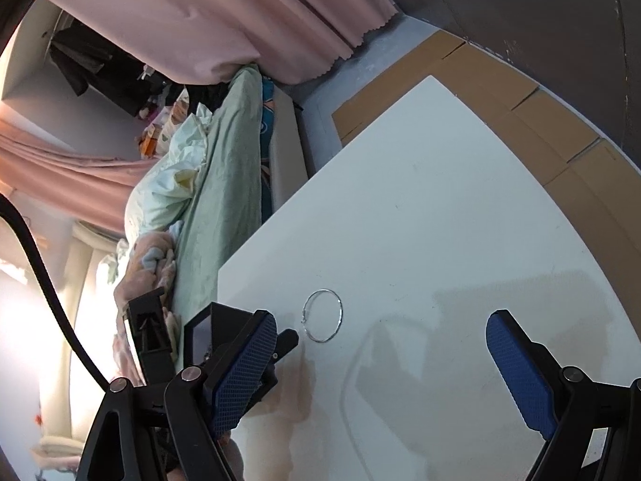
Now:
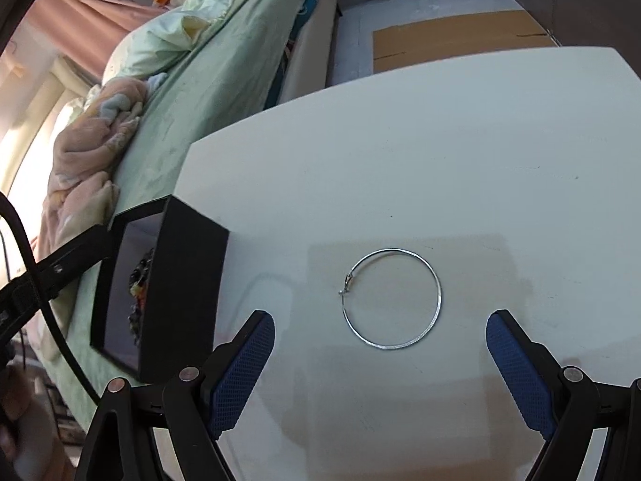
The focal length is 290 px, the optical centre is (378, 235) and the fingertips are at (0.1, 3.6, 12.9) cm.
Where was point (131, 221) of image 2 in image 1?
[194, 328]
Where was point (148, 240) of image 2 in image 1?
[209, 337]
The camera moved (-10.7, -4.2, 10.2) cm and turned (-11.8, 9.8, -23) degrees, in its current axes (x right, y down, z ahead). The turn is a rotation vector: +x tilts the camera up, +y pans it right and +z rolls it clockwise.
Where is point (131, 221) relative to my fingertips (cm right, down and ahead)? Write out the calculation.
Match in image 1: (194, 328)
Lens distortion: too large to triangulate
Estimated depth ≈ 17.5 cm
Right of the camera ≈ -20.4 cm
Down from the camera ≈ -1.1 cm
From the fingertips = (right, down, depth) - fingertips = (-20.4, -1.1, 17.5) - (0.1, 3.6, 12.9) = (-20.5, -4.7, 4.6) cm
Is that point where the fingertips would close? no
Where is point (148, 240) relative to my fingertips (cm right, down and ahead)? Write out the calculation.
Match in image 1: (209, 337)
Lens distortion: too large to triangulate
Estimated depth ≈ 20.0 cm
Right of the camera ≈ -20.6 cm
Down from the camera ≈ 0.4 cm
From the fingertips = (right, down, depth) - fingertips = (-20.6, 0.4, 20.0) - (0.1, 3.6, 12.9) = (-20.7, -3.2, 7.1) cm
Is that point where the fingertips would close? no
